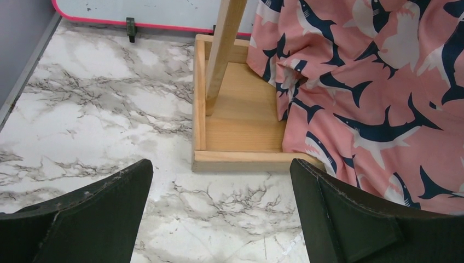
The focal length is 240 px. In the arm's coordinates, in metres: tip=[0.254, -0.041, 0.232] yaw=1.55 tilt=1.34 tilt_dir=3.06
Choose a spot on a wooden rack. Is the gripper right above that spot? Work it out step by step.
Wooden rack: at (237, 136)
Where the gripper would land: (194, 214)
Gap right in the image ≈ 0.066 m
Gap up in the image ≈ 0.128 m
Image right, in the arm's axes = (cos(yaw), sin(yaw)) = (cos(1.55), sin(1.55)) = (0.021, 1.000)
Image up, in the arm's axes = (-sin(yaw), cos(yaw)) = (-1.000, 0.021)
Move = gap right × image right + gap up × image up = 0.066 × (0.021, 1.000) + 0.128 × (-1.000, 0.021) = (-0.127, 0.069) m
Target = tip + move = (0.254, -0.041) + (-0.127, 0.069) = (0.127, 0.028) m
Distance to move = √((-0.127)² + 0.069²) = 0.145 m
Lined up (within 0.02 m)? 0.145 ≥ 0.02, so no
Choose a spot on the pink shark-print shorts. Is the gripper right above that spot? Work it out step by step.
Pink shark-print shorts: at (358, 59)
Where the gripper would land: (194, 214)
Gap right in the image ≈ 0.233 m
Gap up in the image ≈ 0.219 m
Image right, in the arm's axes = (cos(yaw), sin(yaw)) = (cos(1.55), sin(1.55)) = (0.021, 1.000)
Image up, in the arm's axes = (-sin(yaw), cos(yaw)) = (-1.000, 0.021)
Move = gap right × image right + gap up × image up = 0.233 × (0.021, 1.000) + 0.219 × (-1.000, 0.021) = (-0.214, 0.238) m
Target = tip + move = (0.254, -0.041) + (-0.214, 0.238) = (0.040, 0.197) m
Distance to move = √((-0.214)² + 0.238²) = 0.320 m
Lined up (within 0.02 m)? 0.320 ≥ 0.02, so no
